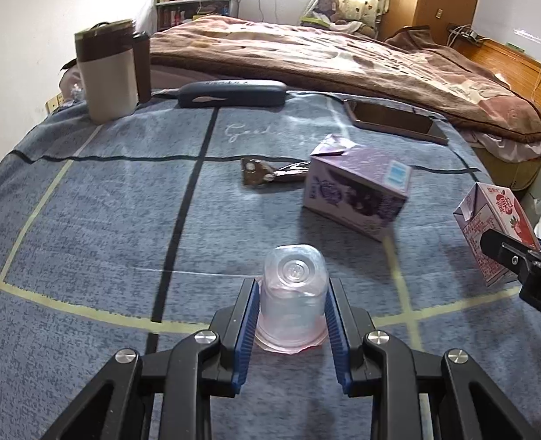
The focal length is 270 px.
<question>What is the direct line distance between the blue checked cloth seen at (97, 243) and the brown wrapper seen at (263, 173) in inches?</question>
<answer>5.6 inches.</answer>
<question>From where this photo was taken, how far away is the blue checked cloth seen at (97, 243) in inches?</question>
<answer>6.6 inches.</answer>
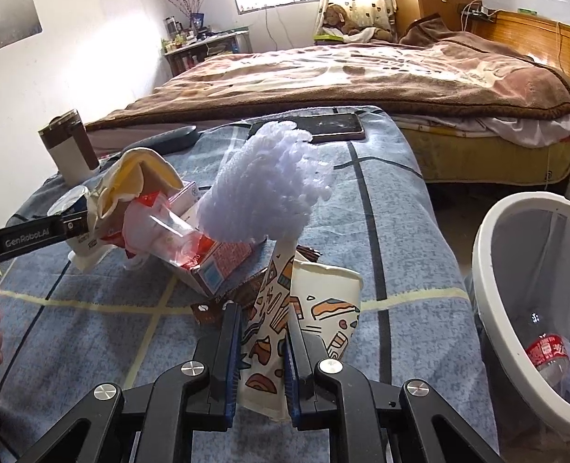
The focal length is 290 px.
<question>What is the direct line distance between the crushed patterned paper cup seen at (309, 319) and the white bin seen at (494, 231) in inches?</question>
<answer>7.3 inches.</answer>
<question>From where this photo was taken, how far away is the crushed patterned paper cup seen at (309, 319) in inches?</question>
<answer>4.9 inches.</answer>
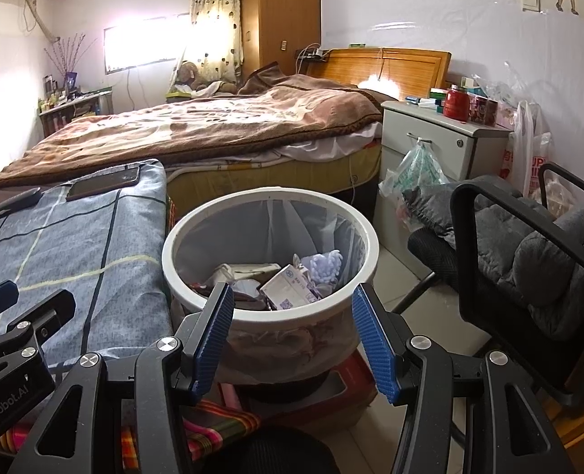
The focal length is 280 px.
<question>What is the direct line distance between the trash bin seen at (207, 233) and point (432, 68) in inches?</question>
<answer>47.9 inches.</answer>
<question>From where this photo was taken, how far away is point (412, 8) in inches?</question>
<answer>39.7 inches.</answer>
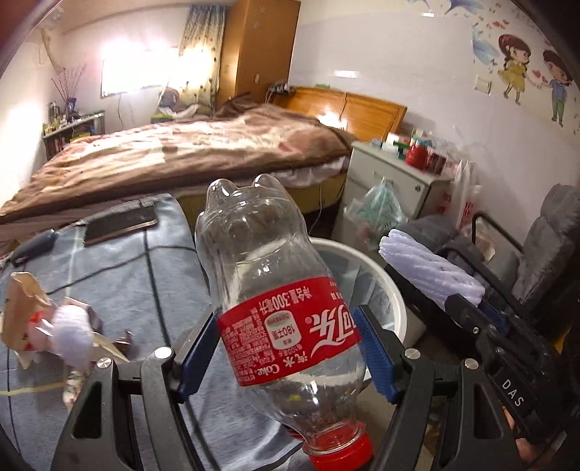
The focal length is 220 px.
<question>What is the direct line distance between point (402, 119) and point (255, 343) in inches?</question>
<answer>51.3 inches.</answer>
<question>From where this photo was taken, how far away is point (315, 92) in inches?</question>
<answer>56.0 inches.</answer>
